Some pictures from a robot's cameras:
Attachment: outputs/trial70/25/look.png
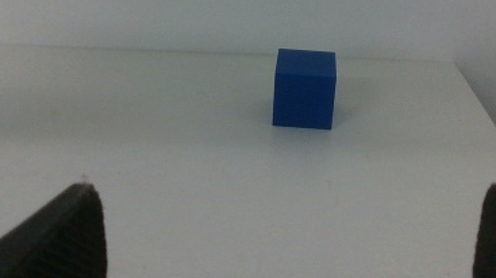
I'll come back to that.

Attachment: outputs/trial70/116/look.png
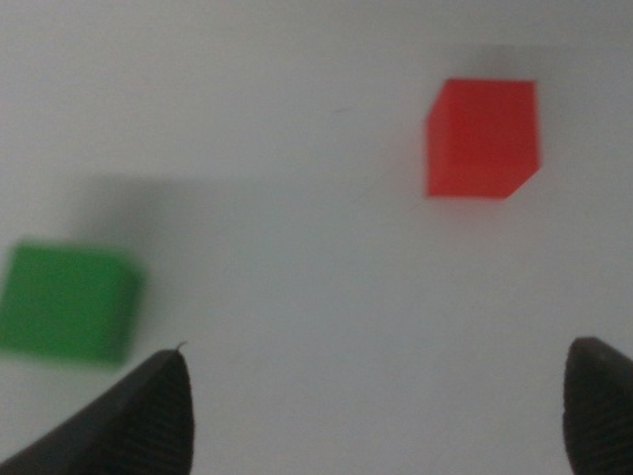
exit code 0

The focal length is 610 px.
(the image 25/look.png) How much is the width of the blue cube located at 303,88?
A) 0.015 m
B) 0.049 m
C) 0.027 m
B
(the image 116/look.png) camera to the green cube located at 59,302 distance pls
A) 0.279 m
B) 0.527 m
A
